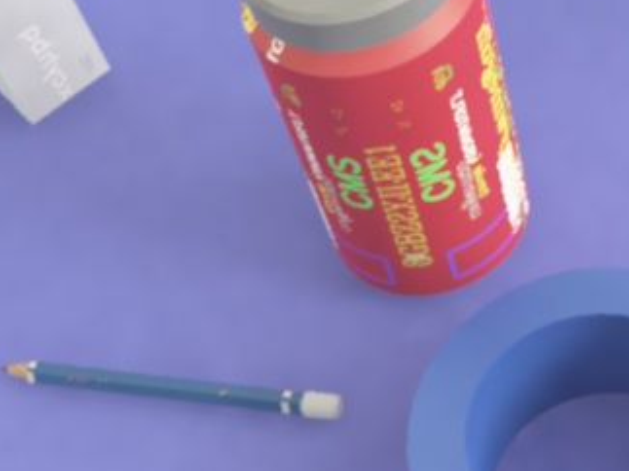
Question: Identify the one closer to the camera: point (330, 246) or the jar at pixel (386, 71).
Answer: The jar at pixel (386, 71).

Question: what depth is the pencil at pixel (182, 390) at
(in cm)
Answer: ~49.9 cm.

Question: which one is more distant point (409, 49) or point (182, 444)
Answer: Point (182, 444).

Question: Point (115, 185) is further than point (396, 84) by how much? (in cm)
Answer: ~15.6 cm.

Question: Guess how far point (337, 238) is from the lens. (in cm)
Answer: ~49.7 cm.

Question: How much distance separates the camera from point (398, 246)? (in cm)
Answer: ~47.7 cm.

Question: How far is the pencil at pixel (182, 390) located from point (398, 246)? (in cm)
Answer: ~9.0 cm.

